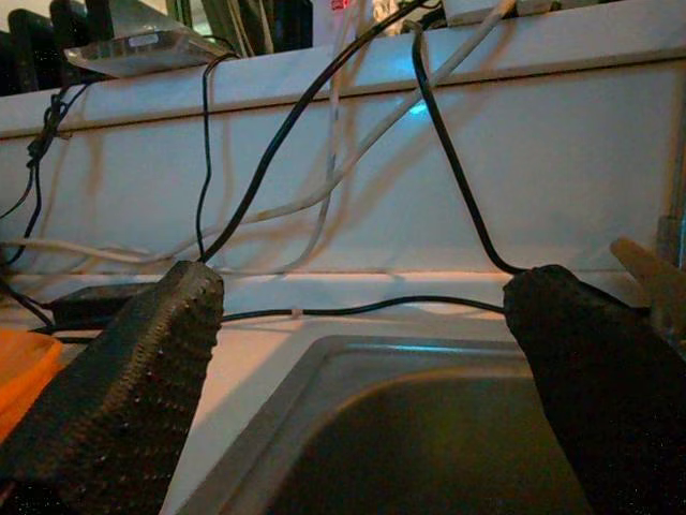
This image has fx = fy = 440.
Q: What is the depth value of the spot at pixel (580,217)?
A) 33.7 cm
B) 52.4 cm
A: A
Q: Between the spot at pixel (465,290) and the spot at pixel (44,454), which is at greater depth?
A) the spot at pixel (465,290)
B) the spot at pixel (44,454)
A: A
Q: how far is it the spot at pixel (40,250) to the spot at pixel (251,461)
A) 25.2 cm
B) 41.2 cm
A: B
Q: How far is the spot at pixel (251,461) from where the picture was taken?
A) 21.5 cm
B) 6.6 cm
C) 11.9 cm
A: A
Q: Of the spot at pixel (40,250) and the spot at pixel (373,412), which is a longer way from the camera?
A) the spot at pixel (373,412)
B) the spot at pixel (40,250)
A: B
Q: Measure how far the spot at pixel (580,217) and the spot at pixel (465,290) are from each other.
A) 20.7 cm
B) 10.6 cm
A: B
